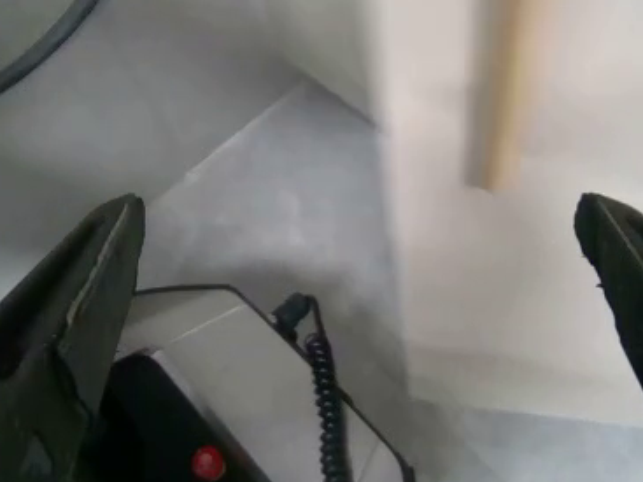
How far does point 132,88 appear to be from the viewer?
782 millimetres

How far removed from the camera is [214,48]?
0.83 metres

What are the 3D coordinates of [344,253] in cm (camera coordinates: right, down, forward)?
(3.3, 1.8, 84.4)

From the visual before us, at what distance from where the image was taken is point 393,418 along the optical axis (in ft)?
2.38

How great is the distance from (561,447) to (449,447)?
0.420 feet

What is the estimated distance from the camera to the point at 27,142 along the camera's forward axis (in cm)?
73.7

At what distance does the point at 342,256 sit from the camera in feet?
2.76

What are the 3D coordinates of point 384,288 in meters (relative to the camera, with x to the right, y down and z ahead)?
(0.088, 0.066, 0.810)

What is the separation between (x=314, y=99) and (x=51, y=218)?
1.486 feet

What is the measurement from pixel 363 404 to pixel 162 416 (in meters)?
0.26

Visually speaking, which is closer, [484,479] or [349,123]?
[484,479]

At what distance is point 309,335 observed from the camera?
0.80m

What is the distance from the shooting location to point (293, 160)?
932 mm

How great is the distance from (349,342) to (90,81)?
1.574ft

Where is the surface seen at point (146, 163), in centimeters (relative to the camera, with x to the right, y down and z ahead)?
(-27.0, -11.9, 88.8)

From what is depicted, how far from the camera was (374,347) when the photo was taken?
0.77 meters

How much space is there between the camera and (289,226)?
88.1 centimetres

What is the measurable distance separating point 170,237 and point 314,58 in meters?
0.36

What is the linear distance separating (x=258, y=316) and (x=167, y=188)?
0.29 m
